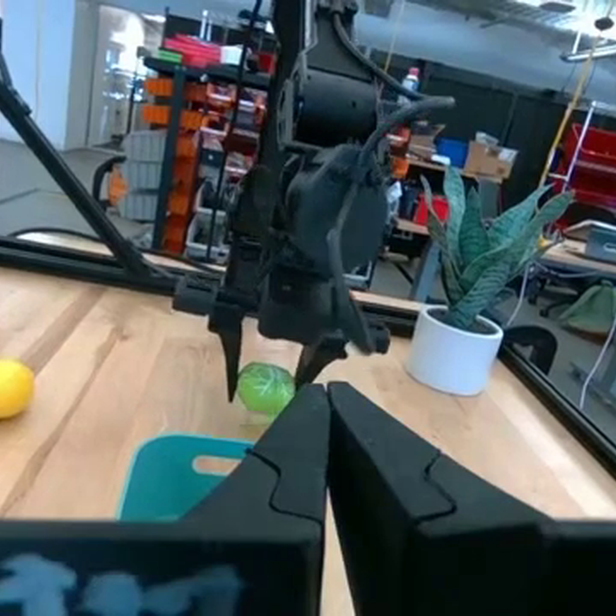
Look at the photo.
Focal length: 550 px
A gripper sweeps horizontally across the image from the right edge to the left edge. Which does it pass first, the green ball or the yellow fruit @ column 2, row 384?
The green ball
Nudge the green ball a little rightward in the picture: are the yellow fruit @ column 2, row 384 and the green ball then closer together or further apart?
Further apart
